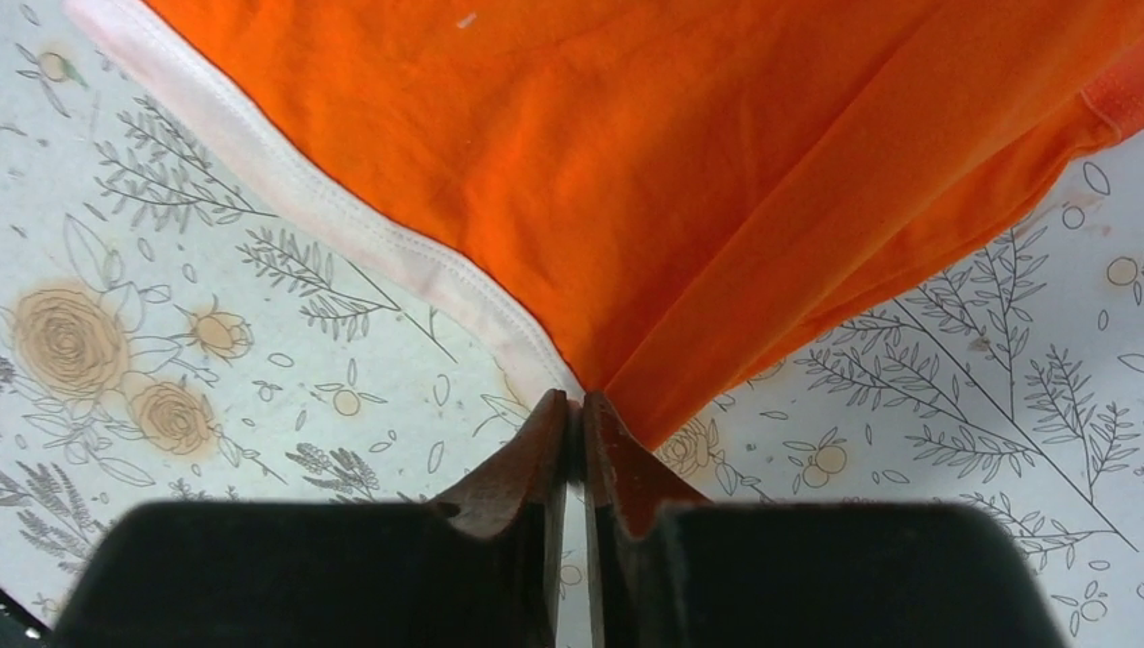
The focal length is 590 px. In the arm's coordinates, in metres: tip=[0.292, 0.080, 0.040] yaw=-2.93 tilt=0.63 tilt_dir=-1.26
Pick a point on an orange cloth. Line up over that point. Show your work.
Orange cloth: pixel (708, 168)
Where the gripper would land: (581, 371)
Gap right in the image ≈ 0.035 m
Gap up in the image ≈ 0.058 m
Image right, in the arm's axes = (cos(yaw), sin(yaw)) = (cos(-2.93), sin(-2.93)) = (-0.978, -0.210)
Image up, in the arm's axes = (-sin(yaw), cos(yaw)) = (0.210, -0.978)
Move = gap right × image right + gap up × image up = 0.035 × (-0.978, -0.210) + 0.058 × (0.210, -0.978) = (-0.022, -0.064) m
Goal = tip + move = (0.292, 0.080) + (-0.022, -0.064) = (0.270, 0.016) m
Length of the move = √((-0.022)² + (-0.064)²) = 0.068 m
Lined up already (within 0.02 m)? 0.068 ≥ 0.02, so no
